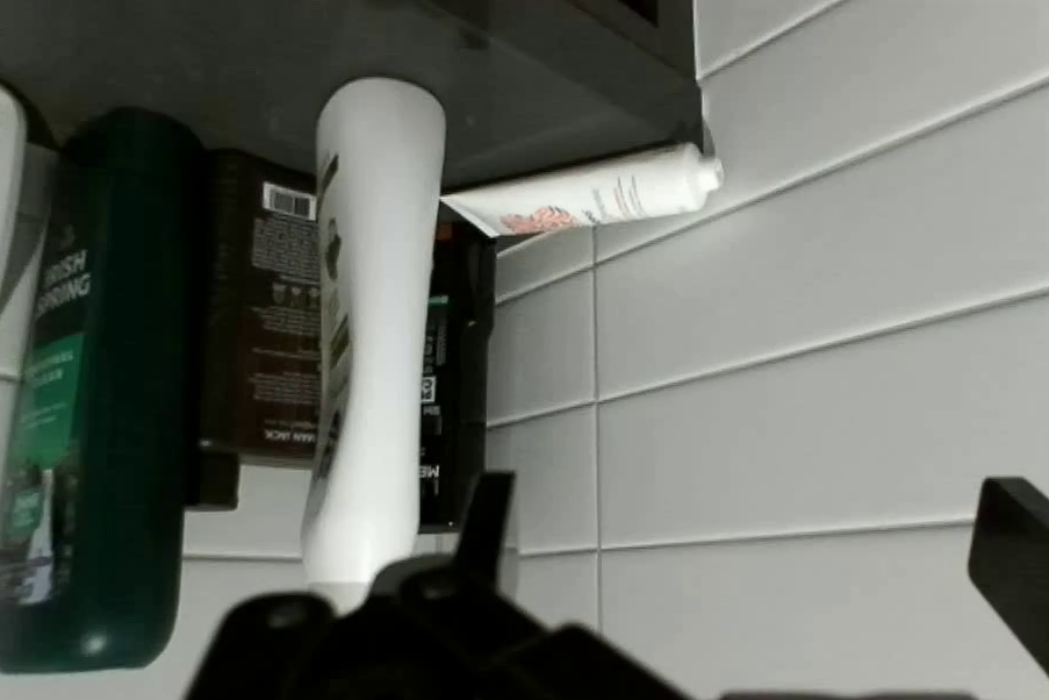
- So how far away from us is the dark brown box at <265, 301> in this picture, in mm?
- 384 millimeters.
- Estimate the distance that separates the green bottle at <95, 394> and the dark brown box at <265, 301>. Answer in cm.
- 8.6 centimeters
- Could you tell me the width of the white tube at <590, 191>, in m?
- I'd estimate 0.026 meters.
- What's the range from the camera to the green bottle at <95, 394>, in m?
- That's 0.321 meters.
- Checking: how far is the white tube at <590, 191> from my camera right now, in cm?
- It's roughly 38.3 centimeters from the lens.
